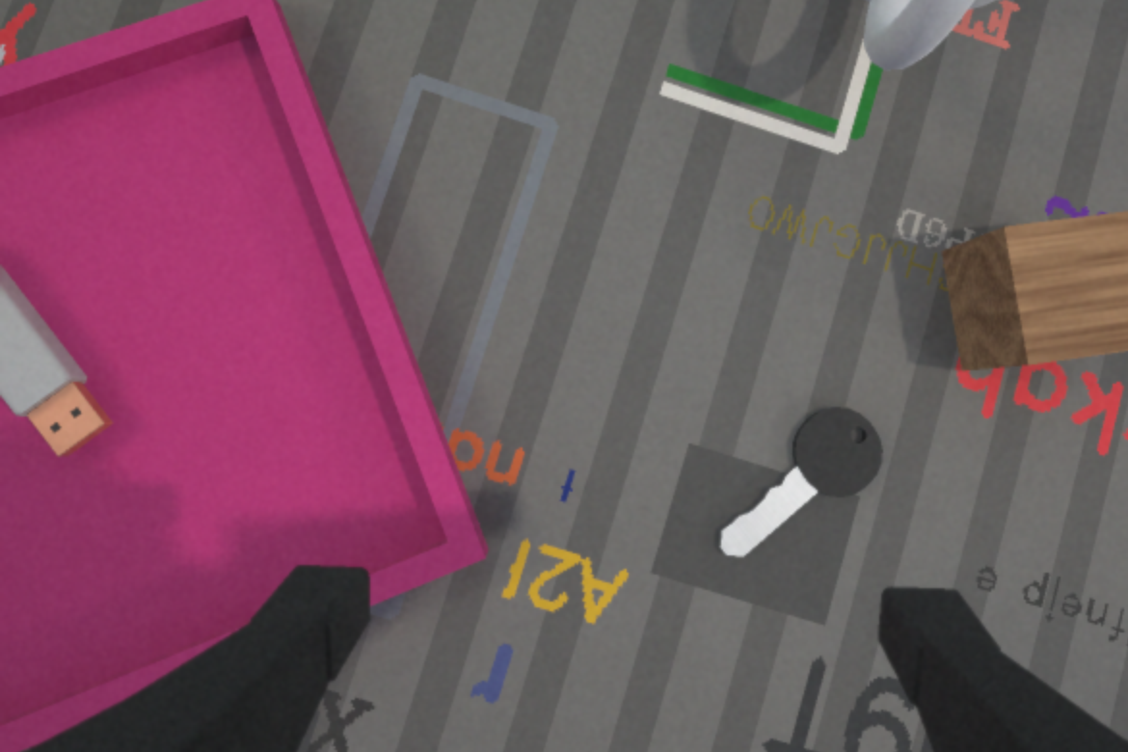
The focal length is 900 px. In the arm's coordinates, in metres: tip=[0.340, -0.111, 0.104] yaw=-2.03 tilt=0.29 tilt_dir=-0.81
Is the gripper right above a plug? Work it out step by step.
Plug: pixel (43, 376)
Where the gripper would land: (583, 514)
Gap right in the picture: about -0.121 m
Gap up in the picture: about 0.028 m
Picture right, in the arm's axes = (cos(yaw), sin(yaw)) = (cos(-2.03), sin(-2.03)) = (-0.443, -0.896)
Picture up, in the arm's axes = (-sin(yaw), cos(yaw)) = (0.896, -0.443)
Move = gap right * picture right + gap up * picture up = -0.121 * (-0.443, -0.896) + 0.028 * (0.896, -0.443) = (0.079, 0.096) m
New position = tip + move = (0.340, -0.111) + (0.079, 0.096) = (0.419, -0.015) m
Distance to move = sqrt(0.079^2 + 0.096^2) = 0.124 m
Lined up (within 0.02 m)? 0.124 >= 0.02, so no
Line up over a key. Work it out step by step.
Key: pixel (810, 475)
Where the gripper would land: (583, 514)
Gap right in the picture: about 0.055 m
Gap up in the picture: about 0.010 m
Picture right, in the arm's axes = (cos(yaw), sin(yaw)) = (cos(-2.03), sin(-2.03)) = (-0.443, -0.896)
Picture up, in the arm's axes = (-sin(yaw), cos(yaw)) = (0.896, -0.443)
Move = gap right * picture right + gap up * picture up = 0.055 * (-0.443, -0.896) + 0.010 * (0.896, -0.443) = (-0.015, -0.054) m
New position = tip + move = (0.340, -0.111) + (-0.015, -0.054) = (0.325, -0.165) m
Distance to move = sqrt((-0.015)^2 + (-0.054)^2) = 0.056 m
Lined up already (within 0.02 m)? 0.056 >= 0.02, so no
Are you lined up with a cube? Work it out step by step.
Cube: pixel (1049, 292)
Where the gripper would land: (583, 514)
Gap right in the picture: about 0.100 m
Gap up in the picture: about 0.054 m
Picture right, in the arm's axes = (cos(yaw), sin(yaw)) = (cos(-2.03), sin(-2.03)) = (-0.443, -0.896)
Picture up, in the arm's axes = (-sin(yaw), cos(yaw)) = (0.896, -0.443)
Move = gap right * picture right + gap up * picture up = 0.100 * (-0.443, -0.896) + 0.054 * (0.896, -0.443) = (0.004, -0.114) m
New position = tip + move = (0.340, -0.111) + (0.004, -0.114) = (0.344, -0.225) m
Distance to move = sqrt(0.004^2 + (-0.114)^2) = 0.114 m
Lined up (within 0.02 m)? 0.114 >= 0.02, so no
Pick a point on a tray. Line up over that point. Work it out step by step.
Tray: pixel (197, 361)
Where the gripper would land: (583, 514)
Gap right in the picture: about -0.091 m
Gap up in the picture: about 0.033 m
Picture right, in the arm's axes = (cos(yaw), sin(yaw)) = (cos(-2.03), sin(-2.03)) = (-0.443, -0.896)
Picture up, in the arm's axes = (-sin(yaw), cos(yaw)) = (0.896, -0.443)
Move = gap right * picture right + gap up * picture up = -0.091 * (-0.443, -0.896) + 0.033 * (0.896, -0.443) = (0.070, 0.067) m
New position = tip + move = (0.340, -0.111) + (0.070, 0.067) = (0.410, -0.044) m
Distance to move = sqrt(0.070^2 + 0.067^2) = 0.097 m
Lined up already (within 0.02 m)? 0.097 >= 0.02, so no
